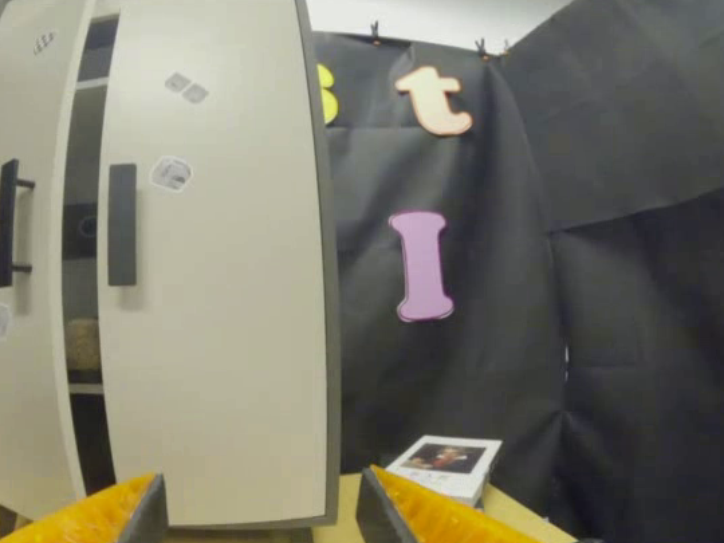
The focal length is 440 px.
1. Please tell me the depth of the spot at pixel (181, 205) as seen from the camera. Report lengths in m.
Maybe 0.418 metres.
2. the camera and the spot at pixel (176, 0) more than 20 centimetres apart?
Yes
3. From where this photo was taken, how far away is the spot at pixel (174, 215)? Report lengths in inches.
Estimated at 16.3 inches.
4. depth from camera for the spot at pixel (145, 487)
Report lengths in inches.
Depth: 4.6 inches.
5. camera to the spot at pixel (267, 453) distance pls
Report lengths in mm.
Close to 425 millimetres.
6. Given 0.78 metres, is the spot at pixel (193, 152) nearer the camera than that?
Yes
